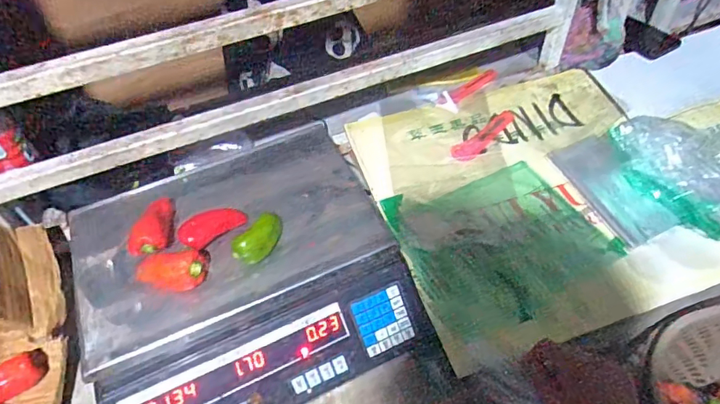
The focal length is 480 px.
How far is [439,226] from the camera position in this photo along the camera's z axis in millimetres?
646

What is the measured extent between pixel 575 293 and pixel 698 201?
214 millimetres

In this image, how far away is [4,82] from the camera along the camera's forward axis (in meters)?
0.499

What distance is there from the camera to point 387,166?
71.3 centimetres

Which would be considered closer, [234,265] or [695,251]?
[234,265]

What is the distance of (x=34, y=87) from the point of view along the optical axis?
0.509m

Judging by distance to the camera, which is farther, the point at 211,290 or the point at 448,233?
the point at 448,233

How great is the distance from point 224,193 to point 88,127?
0.330 meters

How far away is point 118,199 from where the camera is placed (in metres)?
0.591

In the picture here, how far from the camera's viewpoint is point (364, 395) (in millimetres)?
538

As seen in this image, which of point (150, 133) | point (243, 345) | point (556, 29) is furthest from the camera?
point (556, 29)

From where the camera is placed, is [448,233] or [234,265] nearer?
[234,265]

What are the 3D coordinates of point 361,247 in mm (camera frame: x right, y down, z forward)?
(2, 50, 528)

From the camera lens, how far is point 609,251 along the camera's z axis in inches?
24.47

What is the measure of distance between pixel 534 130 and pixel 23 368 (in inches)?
29.10

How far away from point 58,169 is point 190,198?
6.69 inches

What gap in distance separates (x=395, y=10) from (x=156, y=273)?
0.702 meters

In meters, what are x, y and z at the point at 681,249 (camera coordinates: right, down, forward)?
(0.416, 0.061, 0.625)

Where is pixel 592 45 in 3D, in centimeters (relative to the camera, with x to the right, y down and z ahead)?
(40.0, -26.8, 83.0)

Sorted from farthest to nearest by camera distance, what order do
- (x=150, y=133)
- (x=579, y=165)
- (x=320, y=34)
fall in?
(x=320, y=34)
(x=579, y=165)
(x=150, y=133)

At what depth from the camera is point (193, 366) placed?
1.603ft

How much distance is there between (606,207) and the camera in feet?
2.191

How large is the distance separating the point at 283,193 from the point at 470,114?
0.358 metres
